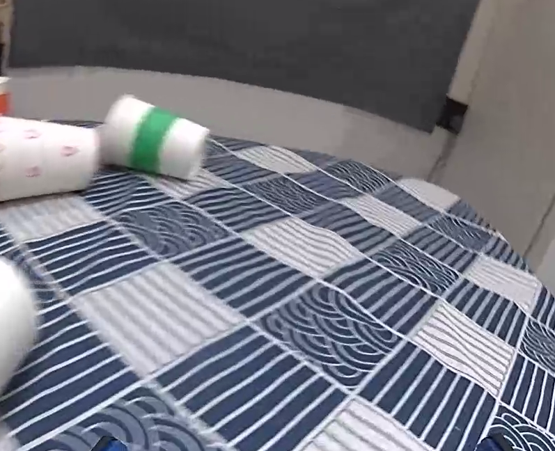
closer to camera: pixel (x=551, y=140) or pixel (x=6, y=276)? Tell me briefly.
Of pixel (x=6, y=276) and pixel (x=551, y=140), the one nearer the lens is pixel (x=6, y=276).
quick check: pixel (x=364, y=367) or pixel (x=7, y=131) closer to cam? Tell me briefly.
Pixel (x=364, y=367) and pixel (x=7, y=131) differ in depth, and the closer of them is pixel (x=364, y=367).
Is pixel (x=501, y=154) less than 70 inches away from where the picture was taken? Yes or no?
yes
does pixel (x=237, y=162) sit closer to the lens than pixel (x=518, y=341) does
Yes or no?
no
What's the as-the-crow-flies distance from pixel (x=518, y=341) to pixel (x=237, y=162)? Roughly is fine. Tell me briefly.
Between pixel (x=518, y=341) and pixel (x=237, y=162), the distance is 14 inches.
Distance between pixel (x=501, y=154) and pixel (x=551, y=140) please
Roughly is fine. Tell me briefly.
The vector from pixel (x=501, y=154) to pixel (x=551, y=140) has a length of 7 inches.
how far is it pixel (x=364, y=367) to pixel (x=6, y=276)
Roughly is fine. Tell me briefly.
The direct distance between pixel (x=364, y=367) and pixel (x=6, y=276) works out to 8 inches.
